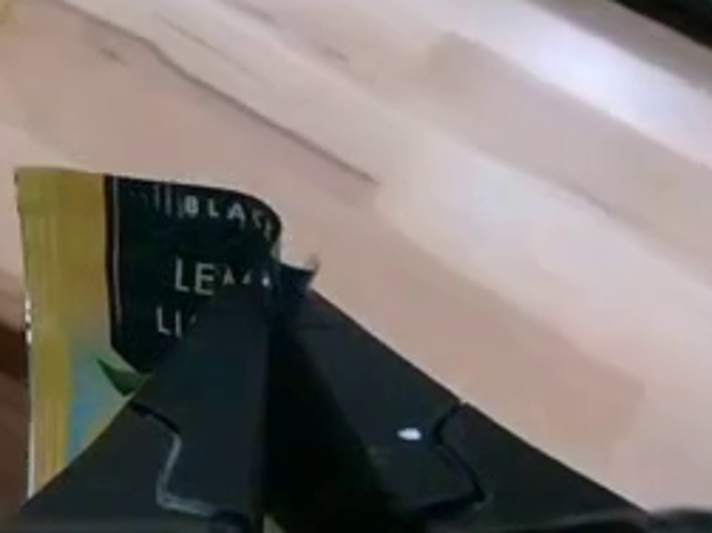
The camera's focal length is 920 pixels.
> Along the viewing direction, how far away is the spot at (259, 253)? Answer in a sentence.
That's 105 mm.
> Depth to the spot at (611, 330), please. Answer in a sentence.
The camera is 299 mm from the spot at (611, 330).
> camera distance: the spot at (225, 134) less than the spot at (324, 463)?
Nope
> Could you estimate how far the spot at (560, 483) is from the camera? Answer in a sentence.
It's 67 mm away.
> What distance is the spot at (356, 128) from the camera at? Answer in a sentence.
The camera is 319 mm from the spot at (356, 128).
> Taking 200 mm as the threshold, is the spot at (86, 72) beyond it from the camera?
Yep
